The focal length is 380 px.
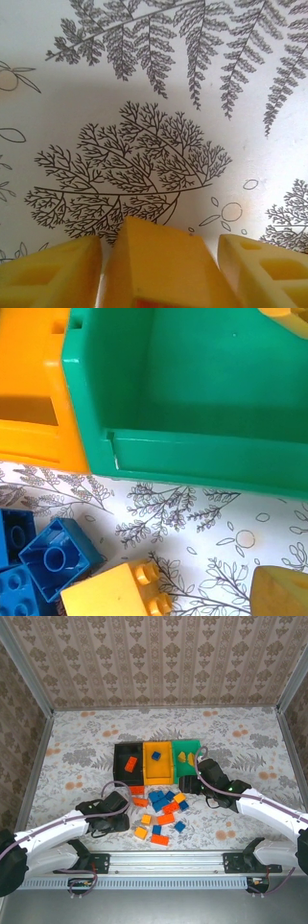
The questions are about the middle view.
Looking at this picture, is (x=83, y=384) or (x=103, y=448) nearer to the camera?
(x=83, y=384)

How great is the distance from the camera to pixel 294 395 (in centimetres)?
19.7

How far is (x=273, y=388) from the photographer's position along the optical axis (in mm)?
201

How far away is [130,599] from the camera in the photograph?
6.82 inches

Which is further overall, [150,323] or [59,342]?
[150,323]

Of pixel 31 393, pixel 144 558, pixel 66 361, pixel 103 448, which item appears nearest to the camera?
pixel 66 361

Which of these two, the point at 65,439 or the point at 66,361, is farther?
the point at 65,439

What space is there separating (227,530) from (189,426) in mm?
58

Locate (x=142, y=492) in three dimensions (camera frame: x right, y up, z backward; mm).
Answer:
(-7, -17, -213)

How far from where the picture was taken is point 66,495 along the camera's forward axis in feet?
0.741

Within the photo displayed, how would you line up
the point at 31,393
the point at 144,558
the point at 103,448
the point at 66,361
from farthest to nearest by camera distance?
the point at 31,393
the point at 144,558
the point at 103,448
the point at 66,361

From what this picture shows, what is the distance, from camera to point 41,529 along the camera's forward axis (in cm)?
22.7

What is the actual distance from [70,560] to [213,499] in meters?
0.082

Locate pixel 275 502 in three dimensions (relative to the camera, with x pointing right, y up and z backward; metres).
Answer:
(0.060, -0.020, -0.194)

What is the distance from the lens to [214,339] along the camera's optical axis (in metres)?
0.214

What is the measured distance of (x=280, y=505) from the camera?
0.193 metres

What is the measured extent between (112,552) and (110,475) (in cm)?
5.2

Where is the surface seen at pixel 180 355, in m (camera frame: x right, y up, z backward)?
(0.015, 0.062, -0.217)

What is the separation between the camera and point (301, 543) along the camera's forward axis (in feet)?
0.616

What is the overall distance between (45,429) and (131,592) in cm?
8.9

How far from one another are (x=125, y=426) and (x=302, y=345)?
0.335 ft

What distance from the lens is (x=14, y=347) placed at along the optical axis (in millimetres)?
252

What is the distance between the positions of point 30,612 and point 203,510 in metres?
0.107
